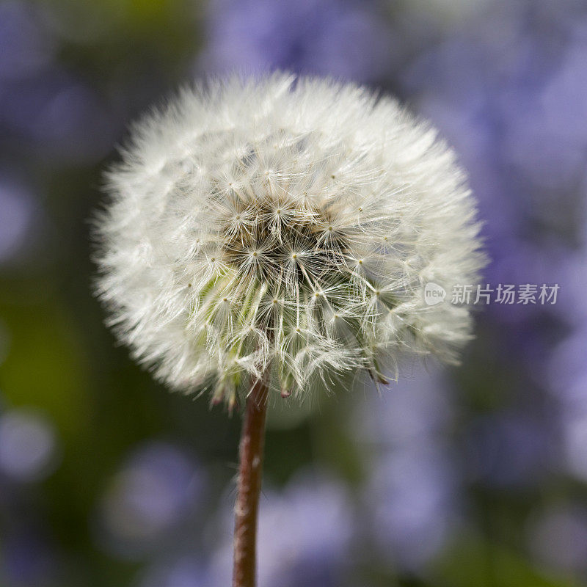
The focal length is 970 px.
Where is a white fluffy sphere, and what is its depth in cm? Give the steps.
Location: (283, 235)
Edges: (98, 247), (477, 227)
Span in pixels = sqrt((477 - 98)**2 + (247 - 227)**2) = 380 px
Physical span ~ 4.4 cm
Distance from the camera = focal length * physical span / span in pixels = 970 * 4.4 / 380 = 11.2 cm
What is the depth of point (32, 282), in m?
0.166
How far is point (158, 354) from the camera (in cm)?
11.3
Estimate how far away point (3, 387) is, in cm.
16.4
